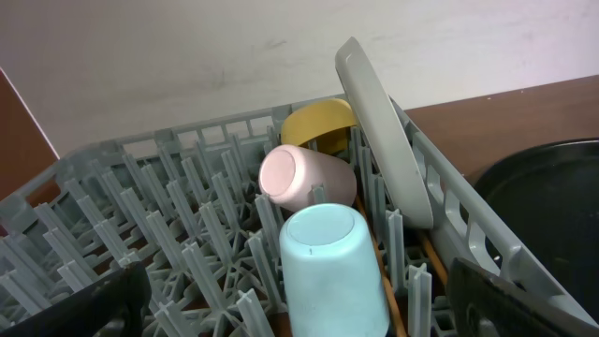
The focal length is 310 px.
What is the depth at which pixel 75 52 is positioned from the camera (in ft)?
1.847

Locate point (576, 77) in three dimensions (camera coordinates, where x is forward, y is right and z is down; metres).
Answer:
(0.579, 0.531, -0.177)

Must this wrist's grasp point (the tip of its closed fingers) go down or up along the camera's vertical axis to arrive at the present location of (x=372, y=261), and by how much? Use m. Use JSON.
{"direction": "down", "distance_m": 0.024}

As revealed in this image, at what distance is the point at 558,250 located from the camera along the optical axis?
10.68 inches

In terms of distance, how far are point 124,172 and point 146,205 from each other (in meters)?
0.076

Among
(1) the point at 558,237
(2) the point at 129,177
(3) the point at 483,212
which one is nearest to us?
(3) the point at 483,212

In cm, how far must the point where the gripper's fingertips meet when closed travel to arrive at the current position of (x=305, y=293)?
9.3

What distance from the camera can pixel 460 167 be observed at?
40.8 cm

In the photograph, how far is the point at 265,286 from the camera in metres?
0.255

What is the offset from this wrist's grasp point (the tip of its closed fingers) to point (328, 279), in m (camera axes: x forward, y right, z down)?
(0.078, 0.017, 0.029)

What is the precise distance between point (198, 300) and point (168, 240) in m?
0.065

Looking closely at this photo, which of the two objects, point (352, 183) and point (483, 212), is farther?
point (352, 183)

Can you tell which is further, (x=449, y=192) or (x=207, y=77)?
(x=207, y=77)

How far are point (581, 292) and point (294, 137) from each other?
29.8cm

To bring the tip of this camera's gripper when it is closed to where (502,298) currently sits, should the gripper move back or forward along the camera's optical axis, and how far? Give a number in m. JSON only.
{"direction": "back", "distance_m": 0.025}

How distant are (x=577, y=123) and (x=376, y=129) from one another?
1.400 feet

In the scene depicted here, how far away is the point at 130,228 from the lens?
1.364 ft

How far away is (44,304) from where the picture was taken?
11.43 inches

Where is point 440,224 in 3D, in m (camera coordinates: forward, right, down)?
(0.266, 0.123, 0.048)

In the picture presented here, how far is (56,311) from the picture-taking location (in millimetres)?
63

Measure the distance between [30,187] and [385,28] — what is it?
0.587 metres

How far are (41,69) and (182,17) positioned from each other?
0.307 metres

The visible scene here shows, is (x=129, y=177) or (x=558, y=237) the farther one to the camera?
(x=129, y=177)

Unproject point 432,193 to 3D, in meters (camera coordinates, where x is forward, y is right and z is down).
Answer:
(0.276, 0.121, 0.022)

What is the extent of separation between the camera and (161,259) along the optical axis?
0.342m

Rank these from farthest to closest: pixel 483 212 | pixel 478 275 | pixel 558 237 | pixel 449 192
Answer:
pixel 558 237 > pixel 449 192 > pixel 483 212 > pixel 478 275

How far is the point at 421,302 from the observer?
0.586 ft
